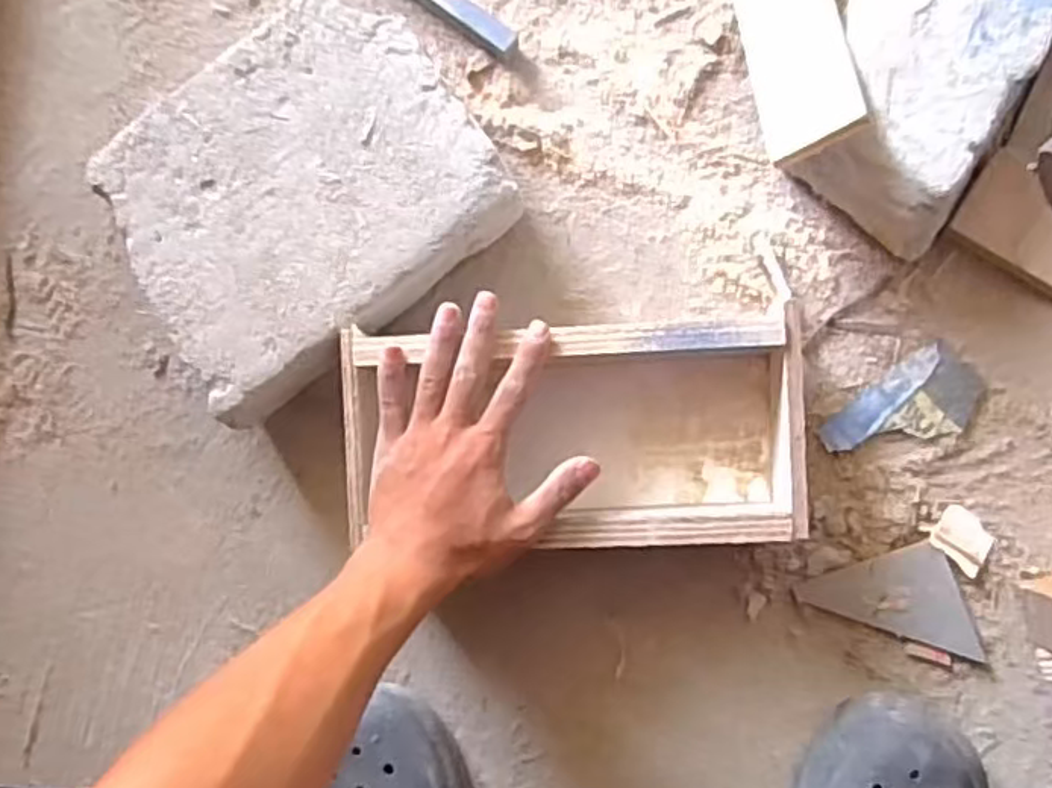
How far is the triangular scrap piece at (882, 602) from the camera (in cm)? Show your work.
Edge pixels: (794, 585), (986, 655)
Real span ≈ 13.6 cm
Span in pixels = √((986 − 794)² + (655 − 585)²) = 204 px
Focal length ≈ 870 px
Distance = focal length × real span / span in pixels = 870 × 13.6 / 204 = 58.0 cm
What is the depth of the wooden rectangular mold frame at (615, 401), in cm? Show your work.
Edge pixels: (344, 445), (806, 421)
Real span ≈ 30.0 cm
Span in pixels = √((806 − 344)² + (445 − 421)²) = 463 px
Distance = focal length × real span / span in pixels = 870 × 30.0 / 463 = 56.4 cm
